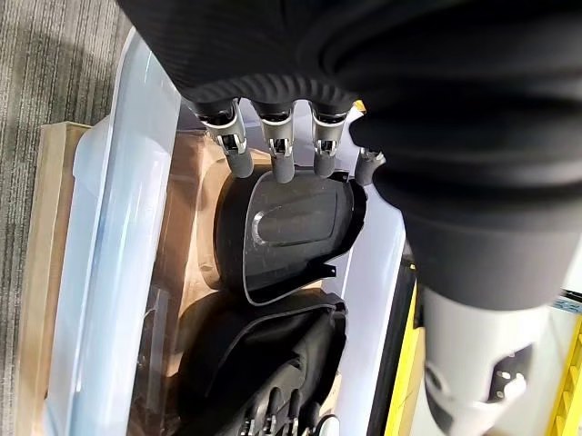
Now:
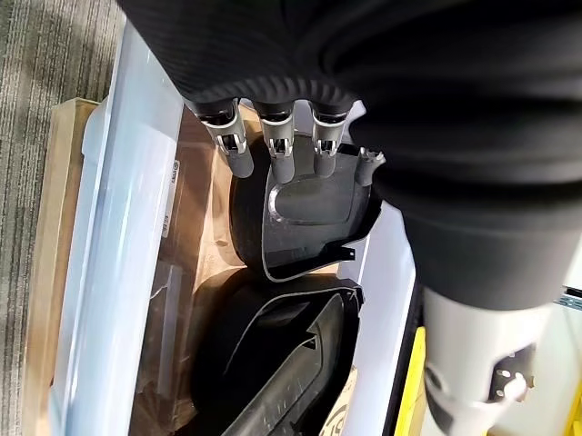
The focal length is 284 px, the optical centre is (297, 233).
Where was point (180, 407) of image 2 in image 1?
[168, 420]
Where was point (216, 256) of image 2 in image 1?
[201, 281]
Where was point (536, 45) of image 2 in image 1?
on the gripper
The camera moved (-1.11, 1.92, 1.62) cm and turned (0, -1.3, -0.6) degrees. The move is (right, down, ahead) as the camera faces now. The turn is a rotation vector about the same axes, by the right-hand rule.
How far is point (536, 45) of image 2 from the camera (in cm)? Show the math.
Match in image 1: it moves with the camera, so can't triangulate
Estimated depth ~ 4.1 cm
